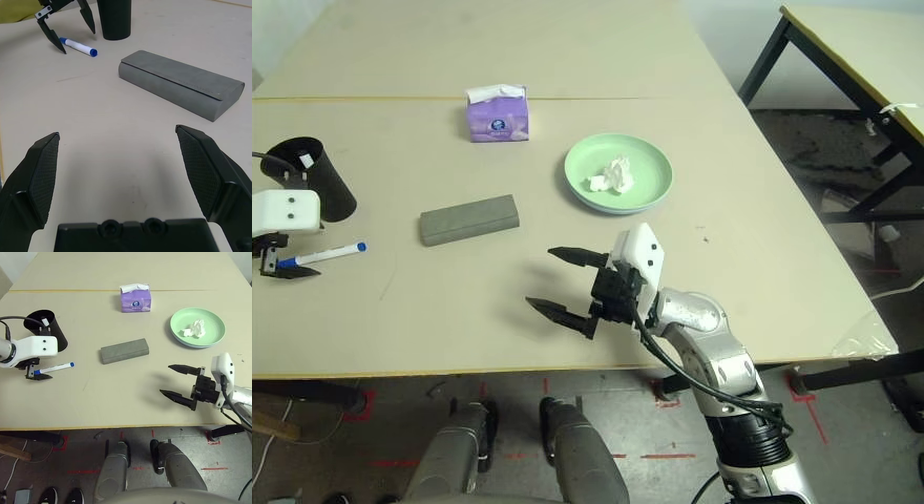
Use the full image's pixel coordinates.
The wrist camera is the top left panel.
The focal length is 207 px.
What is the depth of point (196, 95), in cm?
24.0
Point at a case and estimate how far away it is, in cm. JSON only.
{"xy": [181, 84], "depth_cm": 25.2}
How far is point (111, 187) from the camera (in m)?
0.193
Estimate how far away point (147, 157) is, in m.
0.212
